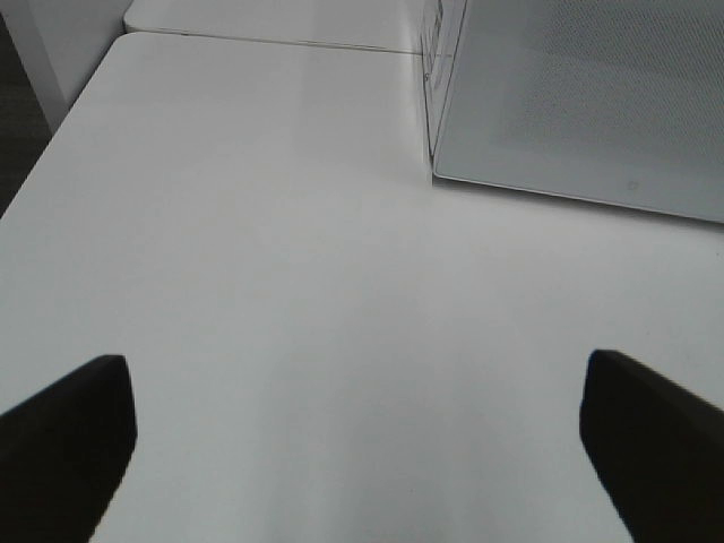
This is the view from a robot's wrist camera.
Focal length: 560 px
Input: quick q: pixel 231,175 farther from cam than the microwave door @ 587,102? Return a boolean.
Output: true
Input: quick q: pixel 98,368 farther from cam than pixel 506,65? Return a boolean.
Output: false
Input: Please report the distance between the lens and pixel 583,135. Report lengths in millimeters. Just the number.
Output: 423
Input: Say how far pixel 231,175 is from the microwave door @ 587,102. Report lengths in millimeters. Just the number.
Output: 283
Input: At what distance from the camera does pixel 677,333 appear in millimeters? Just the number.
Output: 384
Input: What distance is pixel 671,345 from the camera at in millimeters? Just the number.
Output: 376
